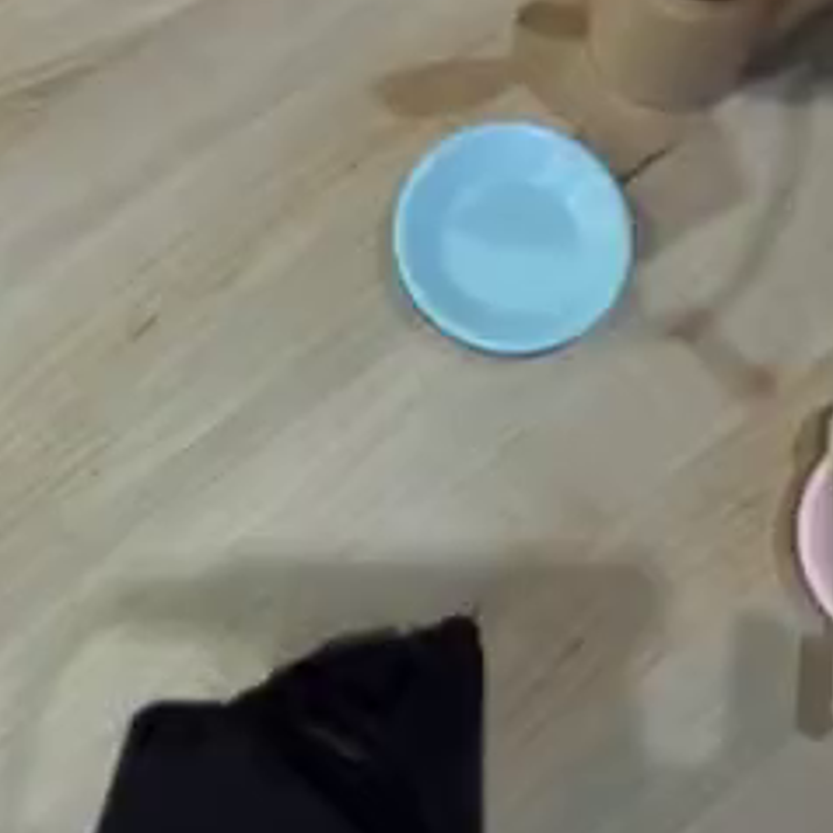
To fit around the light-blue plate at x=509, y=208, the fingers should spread 7.8 centimetres.
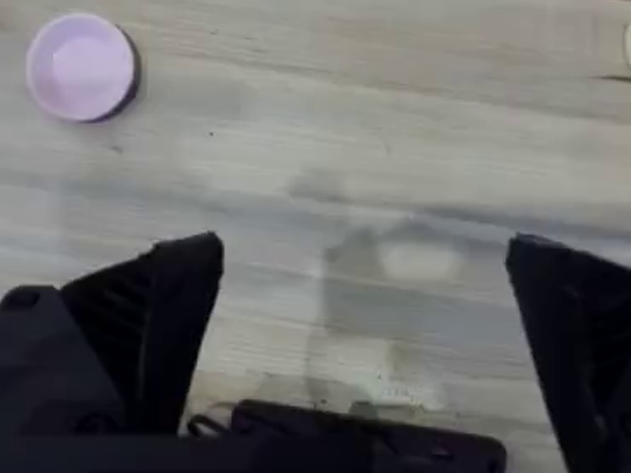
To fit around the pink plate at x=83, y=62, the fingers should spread 8.1 centimetres.
